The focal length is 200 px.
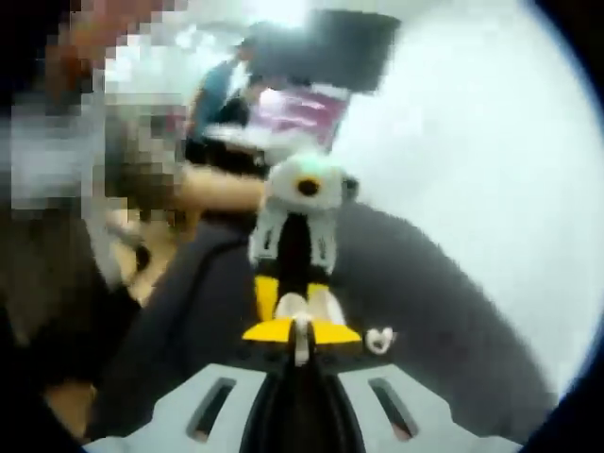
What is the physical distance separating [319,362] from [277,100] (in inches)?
35.07

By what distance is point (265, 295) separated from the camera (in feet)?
0.545

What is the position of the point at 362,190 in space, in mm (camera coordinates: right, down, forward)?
(403, -251, 1287)

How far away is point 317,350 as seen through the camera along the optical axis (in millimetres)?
74

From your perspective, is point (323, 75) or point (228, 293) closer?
point (228, 293)

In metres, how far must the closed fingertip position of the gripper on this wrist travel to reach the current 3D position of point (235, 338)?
0.080

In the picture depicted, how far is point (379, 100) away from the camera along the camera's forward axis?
1.202 meters

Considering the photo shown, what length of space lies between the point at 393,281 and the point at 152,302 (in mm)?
334

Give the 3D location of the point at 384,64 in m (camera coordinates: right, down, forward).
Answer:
(0.262, -0.525, 0.441)

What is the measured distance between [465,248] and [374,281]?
45.2cm

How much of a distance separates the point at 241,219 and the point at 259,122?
621mm

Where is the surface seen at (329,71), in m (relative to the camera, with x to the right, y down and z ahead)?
(0.095, -0.552, 0.541)

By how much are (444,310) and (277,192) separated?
12.86 inches

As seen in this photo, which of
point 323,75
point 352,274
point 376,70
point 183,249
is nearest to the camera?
point 183,249

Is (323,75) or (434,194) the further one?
(434,194)

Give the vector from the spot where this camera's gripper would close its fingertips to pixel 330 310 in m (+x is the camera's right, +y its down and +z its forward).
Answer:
(0.009, 0.006, 0.012)

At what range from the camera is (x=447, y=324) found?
0.223 m

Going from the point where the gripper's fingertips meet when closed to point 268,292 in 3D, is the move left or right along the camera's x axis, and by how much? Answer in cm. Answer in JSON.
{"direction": "left", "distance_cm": 4.2}

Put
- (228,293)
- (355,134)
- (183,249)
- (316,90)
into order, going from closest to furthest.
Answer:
1. (228,293)
2. (183,249)
3. (316,90)
4. (355,134)

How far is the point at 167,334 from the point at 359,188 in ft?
4.523

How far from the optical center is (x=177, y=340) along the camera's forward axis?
119 mm

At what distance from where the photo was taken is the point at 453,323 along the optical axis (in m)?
0.227

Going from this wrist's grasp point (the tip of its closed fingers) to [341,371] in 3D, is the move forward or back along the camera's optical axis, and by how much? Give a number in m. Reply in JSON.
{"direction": "back", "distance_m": 0.069}

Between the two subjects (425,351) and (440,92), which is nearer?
(425,351)

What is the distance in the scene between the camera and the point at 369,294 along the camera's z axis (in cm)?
25.2

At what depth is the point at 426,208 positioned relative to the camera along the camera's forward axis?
2.310 feet

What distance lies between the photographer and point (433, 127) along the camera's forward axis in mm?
678
